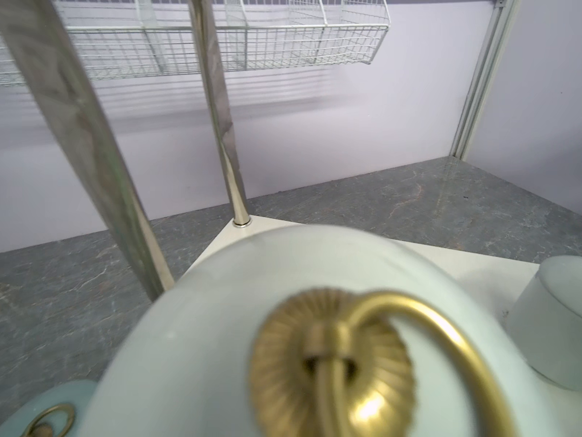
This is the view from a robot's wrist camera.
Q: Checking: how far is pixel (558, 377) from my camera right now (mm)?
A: 190 millimeters from the camera.
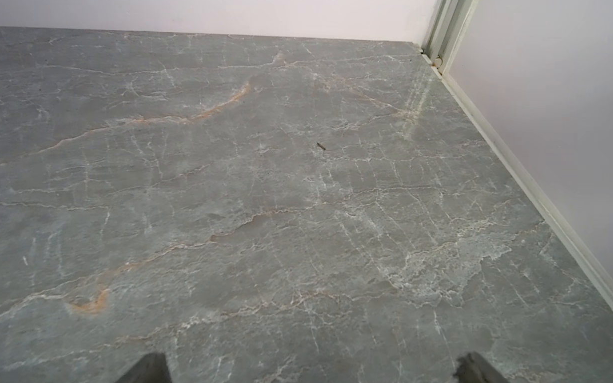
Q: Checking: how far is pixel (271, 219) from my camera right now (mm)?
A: 232 millimeters from the camera.
